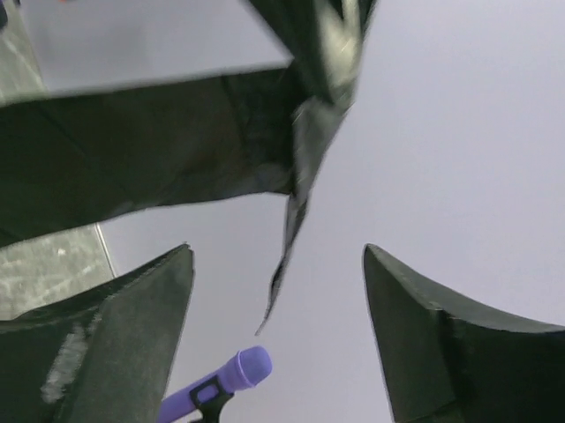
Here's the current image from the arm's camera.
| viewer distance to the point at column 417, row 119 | 61.3 centimetres |
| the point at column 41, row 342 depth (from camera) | 6.1 centimetres |
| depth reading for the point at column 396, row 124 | 61.6 centimetres |
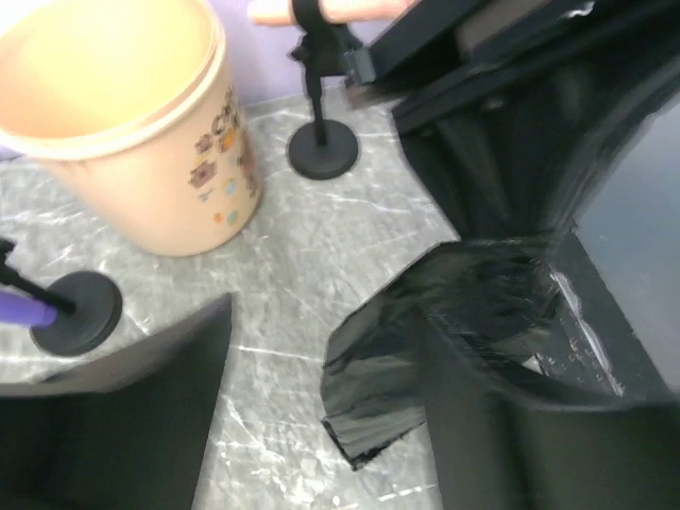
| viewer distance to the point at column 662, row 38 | 8.1 centimetres |
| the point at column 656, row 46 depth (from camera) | 8.2 centimetres |
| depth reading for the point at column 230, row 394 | 47.8 centimetres |
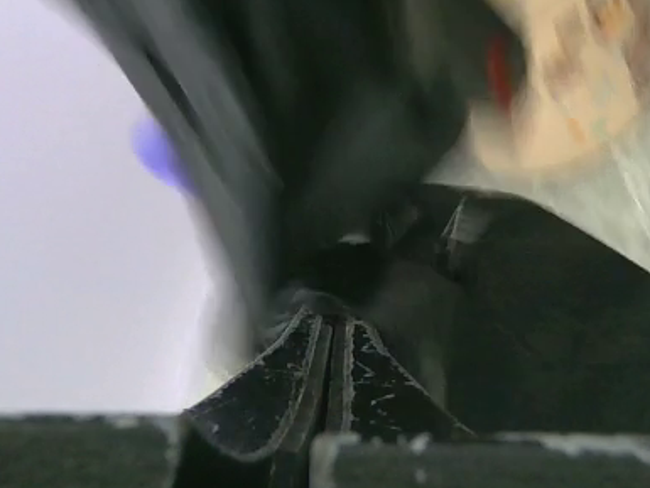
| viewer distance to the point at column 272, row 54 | 11.1 centimetres |
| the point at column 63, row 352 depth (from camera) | 63.3 centimetres |
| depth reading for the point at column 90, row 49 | 64.0 centimetres |
